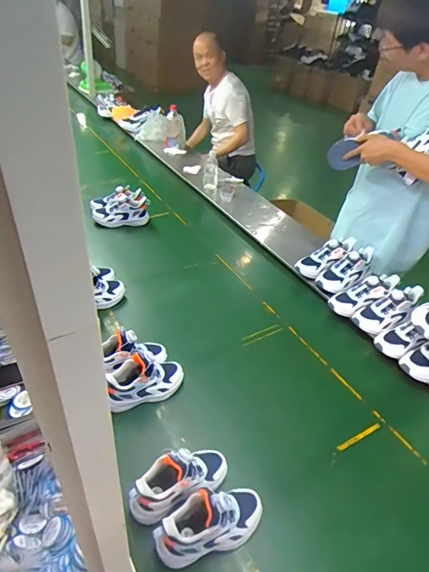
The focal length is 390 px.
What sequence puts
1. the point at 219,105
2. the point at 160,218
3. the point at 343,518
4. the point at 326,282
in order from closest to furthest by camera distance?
1. the point at 343,518
2. the point at 326,282
3. the point at 160,218
4. the point at 219,105

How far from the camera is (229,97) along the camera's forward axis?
6.741 feet

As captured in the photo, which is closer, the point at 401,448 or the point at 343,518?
the point at 343,518

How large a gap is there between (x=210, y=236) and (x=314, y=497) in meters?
1.084

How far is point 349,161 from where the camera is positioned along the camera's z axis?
1.232 meters

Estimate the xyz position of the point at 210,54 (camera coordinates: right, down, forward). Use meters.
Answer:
(-0.019, -1.127, 1.926)

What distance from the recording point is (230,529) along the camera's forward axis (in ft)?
2.212

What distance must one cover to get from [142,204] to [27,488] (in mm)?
1040

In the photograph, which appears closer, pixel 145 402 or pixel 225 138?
pixel 145 402

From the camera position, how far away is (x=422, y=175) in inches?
44.02

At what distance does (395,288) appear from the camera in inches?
45.42

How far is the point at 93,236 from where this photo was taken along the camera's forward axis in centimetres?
148.5

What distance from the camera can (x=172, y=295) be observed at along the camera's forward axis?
4.001 ft

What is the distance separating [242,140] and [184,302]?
1.340 m

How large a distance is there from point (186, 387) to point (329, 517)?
16.03 inches

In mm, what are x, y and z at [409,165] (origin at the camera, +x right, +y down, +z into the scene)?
(554, -341, 1121)

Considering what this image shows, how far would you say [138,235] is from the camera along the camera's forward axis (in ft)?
4.843

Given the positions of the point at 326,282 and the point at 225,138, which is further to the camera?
the point at 225,138

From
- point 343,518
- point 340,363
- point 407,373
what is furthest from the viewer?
point 340,363

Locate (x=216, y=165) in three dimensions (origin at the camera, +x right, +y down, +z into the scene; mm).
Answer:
(9, -515, 1690)

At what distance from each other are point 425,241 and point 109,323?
1.027 metres

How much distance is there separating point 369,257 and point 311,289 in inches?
8.32

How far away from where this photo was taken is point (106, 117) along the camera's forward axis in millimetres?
2210
